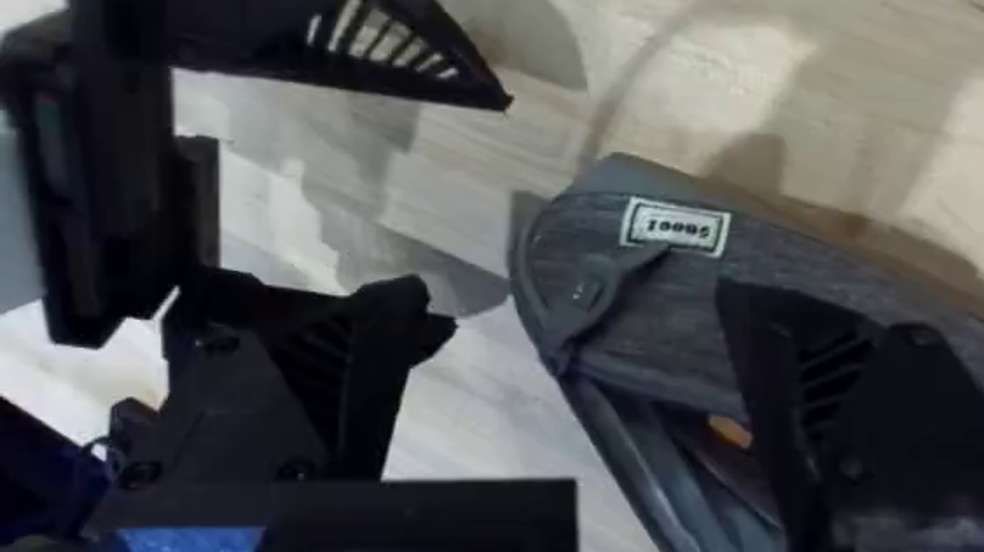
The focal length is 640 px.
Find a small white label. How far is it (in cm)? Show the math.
Location: (686, 227)
Endpoints: (622, 220), (728, 233)
Apparent size = sqrt((728 - 622)^2 + (233 - 220)^2) = 107 px
True size: about 3.8 cm
Distance from the camera = focal length * true size / apparent size = 640 * 3.8 / 107 = 22.7 cm
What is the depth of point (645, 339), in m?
0.193
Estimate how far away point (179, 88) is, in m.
0.338
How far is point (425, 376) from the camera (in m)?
0.339
